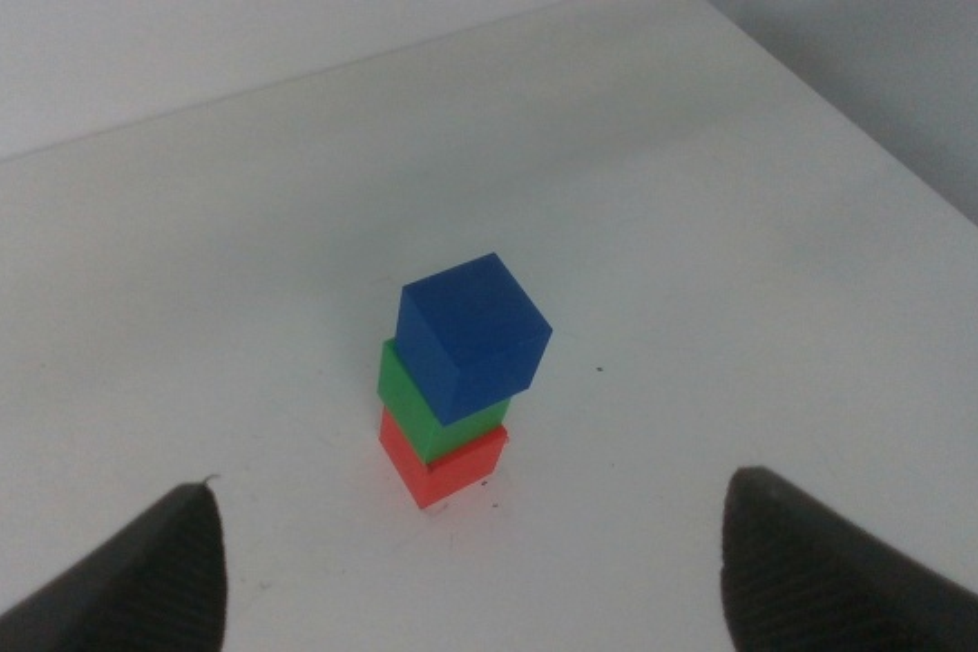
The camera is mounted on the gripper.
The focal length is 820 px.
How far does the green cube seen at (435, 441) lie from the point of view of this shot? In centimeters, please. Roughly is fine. Looks like 40 cm.
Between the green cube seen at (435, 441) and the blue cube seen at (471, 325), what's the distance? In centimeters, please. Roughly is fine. Somewhere around 7 cm.
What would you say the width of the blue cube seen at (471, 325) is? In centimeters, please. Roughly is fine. Roughly 7 cm.
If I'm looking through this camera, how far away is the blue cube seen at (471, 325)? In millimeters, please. About 360 mm from the camera.
